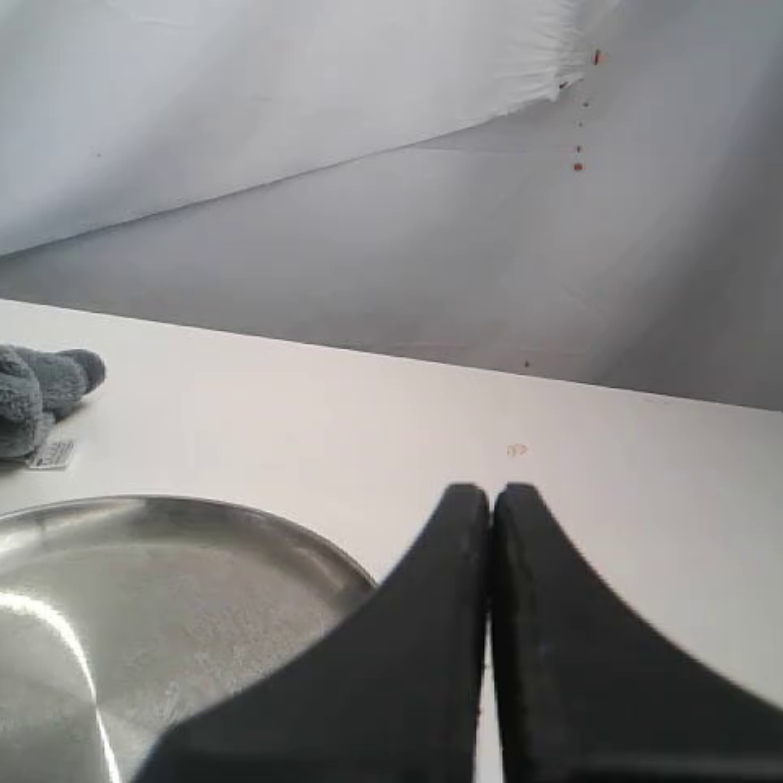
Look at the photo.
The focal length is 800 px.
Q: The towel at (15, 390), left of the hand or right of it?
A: Left
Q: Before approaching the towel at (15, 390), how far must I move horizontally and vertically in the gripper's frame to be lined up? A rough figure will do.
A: Left: 25 centimeters, down: 10 centimeters
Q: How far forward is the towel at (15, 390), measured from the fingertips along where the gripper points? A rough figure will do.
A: 31 centimeters
